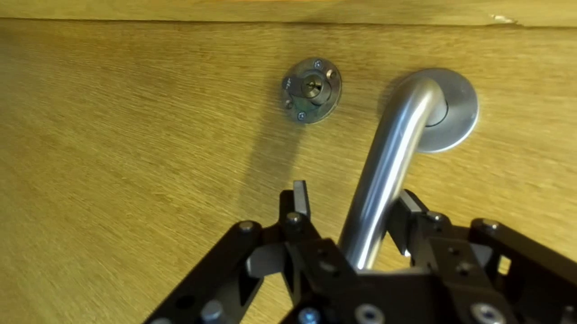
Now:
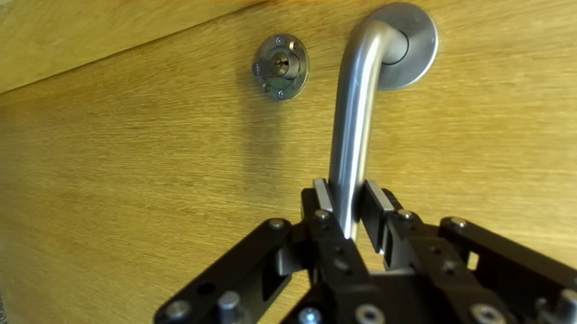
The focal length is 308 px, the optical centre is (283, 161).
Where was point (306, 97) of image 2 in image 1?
[325, 127]
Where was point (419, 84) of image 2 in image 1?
[443, 155]
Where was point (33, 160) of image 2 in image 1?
[28, 93]
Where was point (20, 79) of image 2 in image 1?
[49, 11]
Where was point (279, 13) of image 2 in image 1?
[328, 39]
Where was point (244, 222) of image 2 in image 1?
[216, 230]
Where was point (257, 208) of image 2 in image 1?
[235, 220]
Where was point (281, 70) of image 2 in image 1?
[311, 92]
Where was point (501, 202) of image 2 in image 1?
hidden
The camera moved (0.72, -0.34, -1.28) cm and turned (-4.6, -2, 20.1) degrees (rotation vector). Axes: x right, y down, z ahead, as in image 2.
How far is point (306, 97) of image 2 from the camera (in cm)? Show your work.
Same point in image 1: (325, 127)
Lens distortion: small
Corrected for the turn = (325, 127) rotated by (4.6, 2, -20.1) degrees = (318, 87)
Disparity in x = 318 - 306 = 12 px
Pixels from centre = 318 - 283 = 35 px
Depth = (focal length · move right - pixels from centre · move ahead) / disparity = (308 · 0.72 - 35 · (-1.28)) / 12 = (221.76 - (-44.8)) / 12 = 266.56 / 12 = 22.2 cm
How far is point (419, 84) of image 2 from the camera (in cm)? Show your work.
Same point in image 1: (443, 155)
Lens distortion: small
Corrected for the turn = (443, 155) rotated by (4.6, 2, -20.1) degrees = (442, 72)
Disparity in x = 442 - 419 = 23 px
Pixels from centre = 442 - 283 = 159 px
Depth = (focal length · move right - pixels from centre · move ahead) / disparity = (308 · 0.72 - 159 · (-1.28)) / 23 = (221.76 - (-203.52)) / 23 = 425.28 / 23 = 18.5 cm
